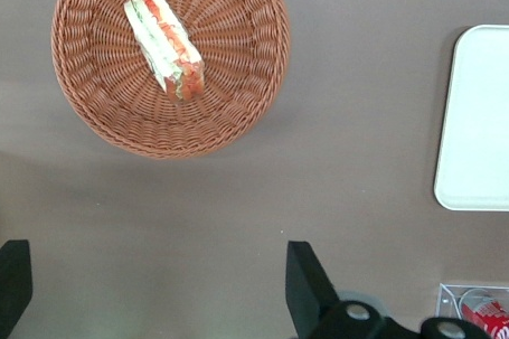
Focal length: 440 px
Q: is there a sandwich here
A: yep
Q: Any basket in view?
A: yep
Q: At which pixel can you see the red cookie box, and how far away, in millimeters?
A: red cookie box not found
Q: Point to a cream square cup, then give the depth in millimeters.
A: can't see any cream square cup
